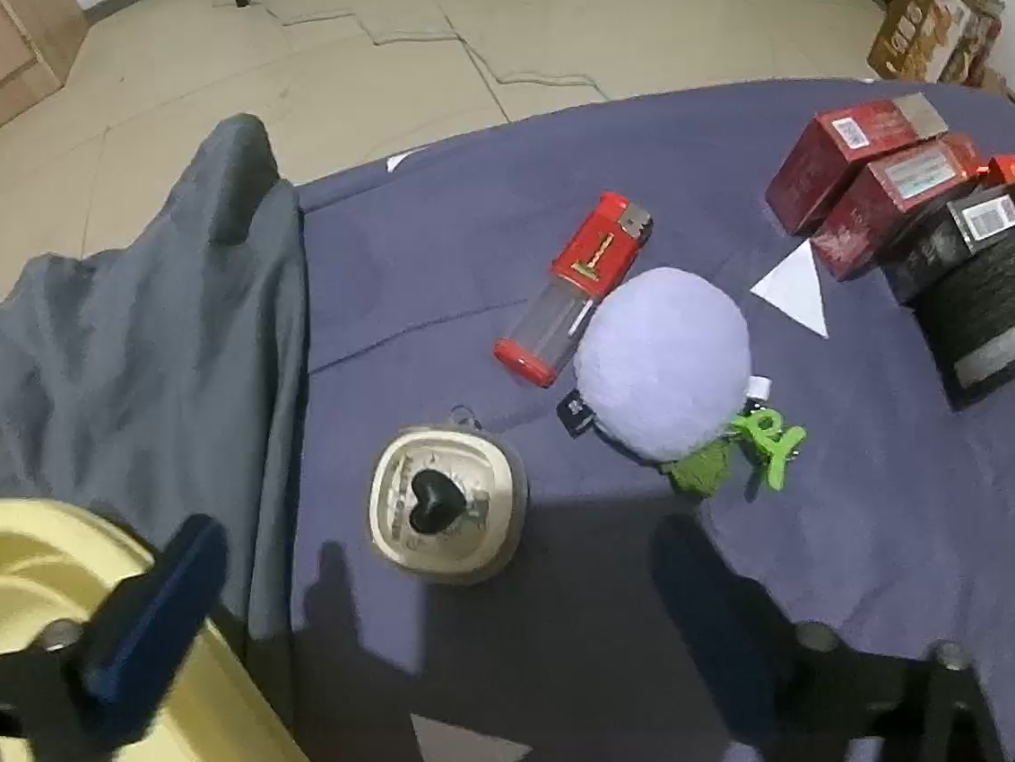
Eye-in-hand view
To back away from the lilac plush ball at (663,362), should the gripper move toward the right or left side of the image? left
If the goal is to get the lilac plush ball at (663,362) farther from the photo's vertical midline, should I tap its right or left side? left
